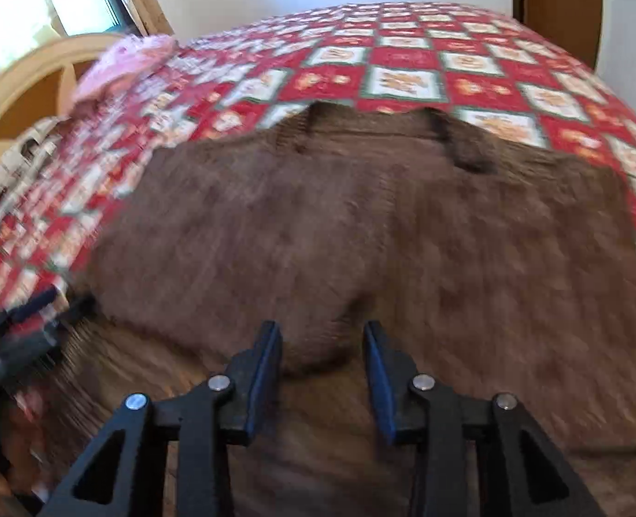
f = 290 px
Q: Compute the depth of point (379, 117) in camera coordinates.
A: 20.7 cm
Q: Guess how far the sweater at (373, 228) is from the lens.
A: 14.7 cm
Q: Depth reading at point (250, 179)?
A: 18.8 cm
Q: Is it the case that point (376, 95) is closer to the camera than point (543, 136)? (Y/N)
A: N
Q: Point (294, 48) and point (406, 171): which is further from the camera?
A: Point (294, 48)
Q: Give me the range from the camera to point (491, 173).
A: 15.0 cm
